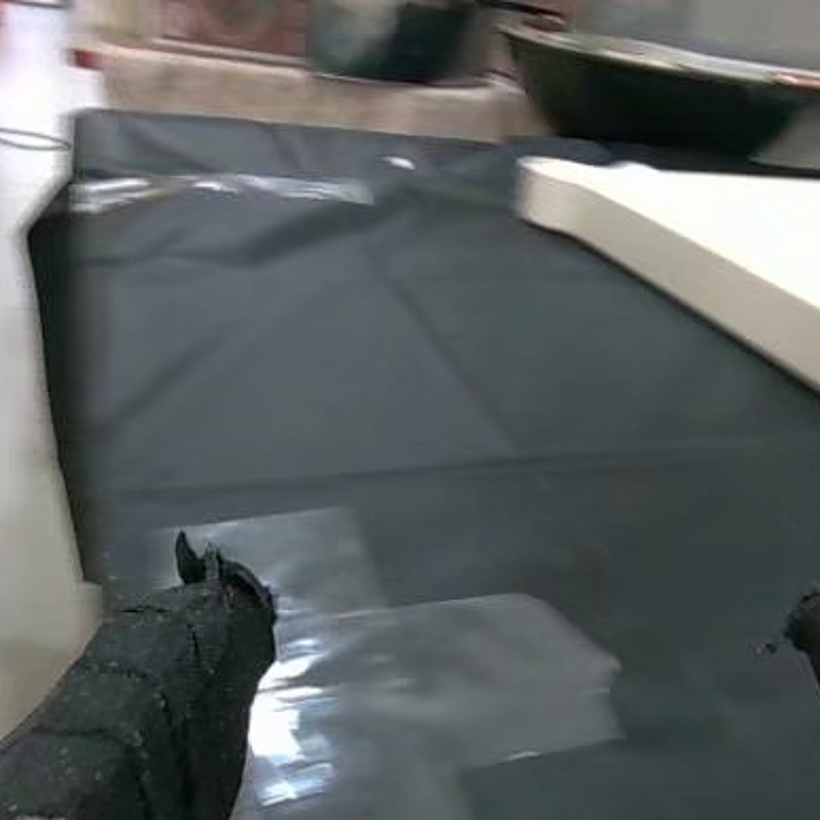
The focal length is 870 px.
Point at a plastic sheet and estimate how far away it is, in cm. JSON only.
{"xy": [90, 195], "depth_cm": 49.6}
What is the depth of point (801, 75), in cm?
82.2
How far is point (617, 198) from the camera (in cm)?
52.7
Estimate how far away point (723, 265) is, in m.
0.461
